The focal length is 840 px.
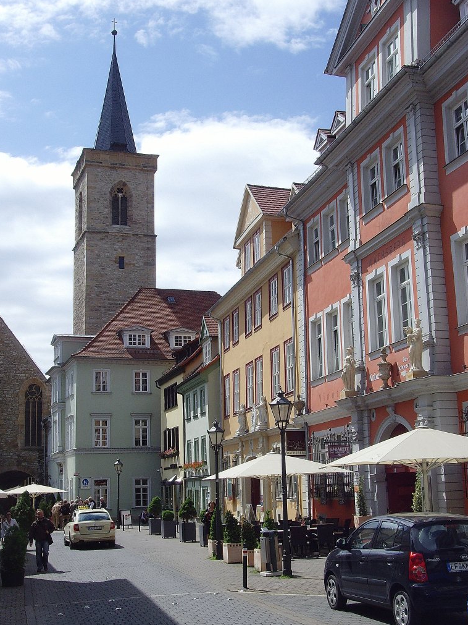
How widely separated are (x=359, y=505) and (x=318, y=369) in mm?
5607

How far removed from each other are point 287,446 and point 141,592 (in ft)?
36.2

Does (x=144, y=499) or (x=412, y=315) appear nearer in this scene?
(x=412, y=315)

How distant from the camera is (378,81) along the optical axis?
22.8 m

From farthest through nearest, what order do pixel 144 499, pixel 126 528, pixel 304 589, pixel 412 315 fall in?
pixel 144 499, pixel 126 528, pixel 412 315, pixel 304 589

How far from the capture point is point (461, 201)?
60.4 ft

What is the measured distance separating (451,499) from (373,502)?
12.9 feet

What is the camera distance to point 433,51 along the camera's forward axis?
20055 millimetres

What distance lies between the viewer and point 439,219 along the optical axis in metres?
19.2

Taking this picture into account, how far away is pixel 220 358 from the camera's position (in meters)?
40.6

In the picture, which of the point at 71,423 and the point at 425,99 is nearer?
the point at 425,99

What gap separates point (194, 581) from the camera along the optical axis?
1793 centimetres

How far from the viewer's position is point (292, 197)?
28.0 meters

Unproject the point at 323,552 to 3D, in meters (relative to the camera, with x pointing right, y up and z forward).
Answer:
(2.36, -6.30, 21.92)

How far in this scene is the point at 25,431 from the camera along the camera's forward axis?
68.3 m

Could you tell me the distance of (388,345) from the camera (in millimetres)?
20786

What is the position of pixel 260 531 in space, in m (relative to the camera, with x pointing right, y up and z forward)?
(0.69, -5.61, 21.40)

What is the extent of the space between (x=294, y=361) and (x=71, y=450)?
3232 cm

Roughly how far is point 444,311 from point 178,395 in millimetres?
33160

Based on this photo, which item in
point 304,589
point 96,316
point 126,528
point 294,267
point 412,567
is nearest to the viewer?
point 412,567

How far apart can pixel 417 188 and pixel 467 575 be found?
10.9 meters

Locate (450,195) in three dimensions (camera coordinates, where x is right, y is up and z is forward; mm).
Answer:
(4895, 2653, 18889)
